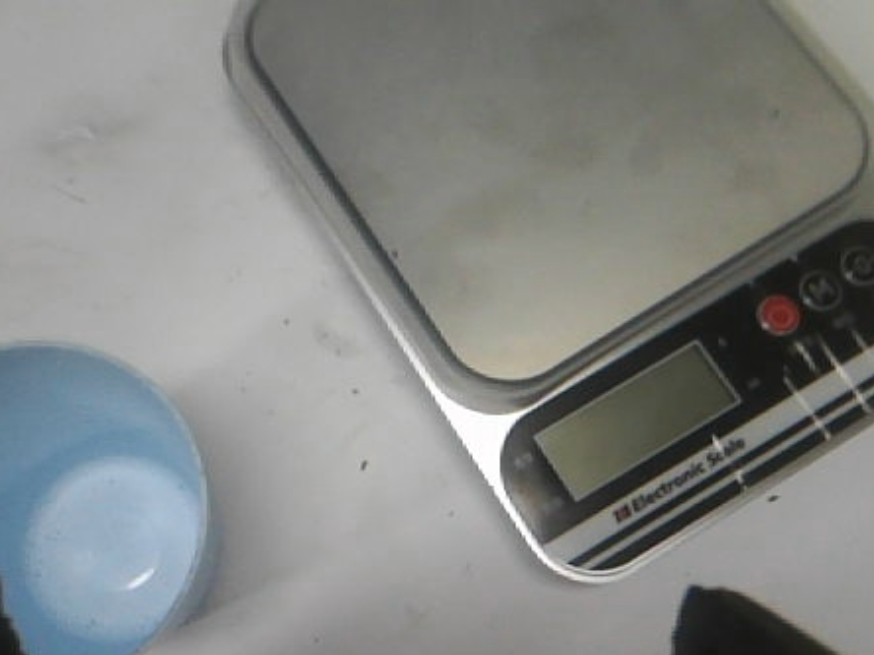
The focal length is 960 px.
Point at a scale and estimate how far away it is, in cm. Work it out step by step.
Pixel: (621, 221)
Edges: (387, 320), (818, 45)
Size in the image = √((818 - 387)² + (320 - 45)²) = 511 px
True size ≈ 14.3 cm
Depth = focal length · true size / size in the image = 960 · 14.3 / 511 = 26.9 cm
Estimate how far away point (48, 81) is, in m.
0.312
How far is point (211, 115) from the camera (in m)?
0.308
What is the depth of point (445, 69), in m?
0.268
